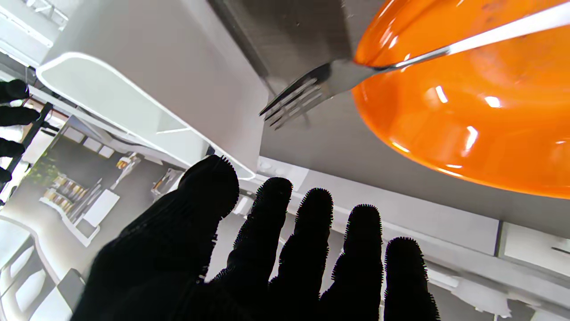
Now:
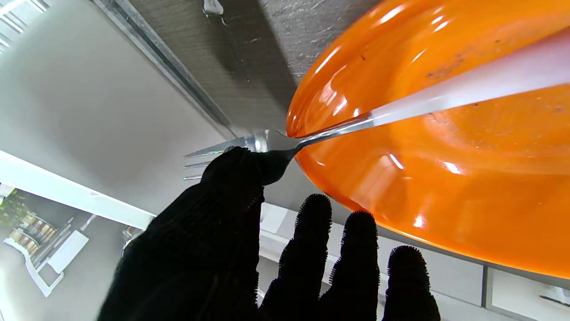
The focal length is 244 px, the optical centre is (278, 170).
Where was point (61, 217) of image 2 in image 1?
[90, 178]
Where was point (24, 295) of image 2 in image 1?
[65, 246]
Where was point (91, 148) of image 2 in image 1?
[173, 78]
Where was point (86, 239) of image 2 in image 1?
[117, 197]
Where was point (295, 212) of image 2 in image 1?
[316, 172]
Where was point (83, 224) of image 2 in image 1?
[113, 183]
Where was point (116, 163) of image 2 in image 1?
[190, 95]
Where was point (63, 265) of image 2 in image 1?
[98, 220]
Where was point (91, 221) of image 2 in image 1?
[121, 181]
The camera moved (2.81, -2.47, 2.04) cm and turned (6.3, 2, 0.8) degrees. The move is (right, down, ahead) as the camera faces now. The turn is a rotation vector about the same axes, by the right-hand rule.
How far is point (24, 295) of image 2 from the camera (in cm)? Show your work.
Same point in image 1: (65, 246)
Lens distortion: too large to triangulate
Estimated depth ≈ 57.0 cm
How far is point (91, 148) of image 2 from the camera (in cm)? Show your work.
Same point in image 1: (173, 78)
Lens distortion: small
Without the rotation = (173, 78) rotated by (-6.3, -2, -0.8) degrees = (165, 108)
Parallax in x = 165 - 91 = 74 px
Pixels from centre = 165 - 278 = -113 px
Depth = (focal length × move right - pixels from centre × move ahead) / parallax = (244 × 2.81 - (-113) × 2.04) / 74 = (685.64 - (-230.52)) / 74 = 916.16 / 74 = 12.4 cm
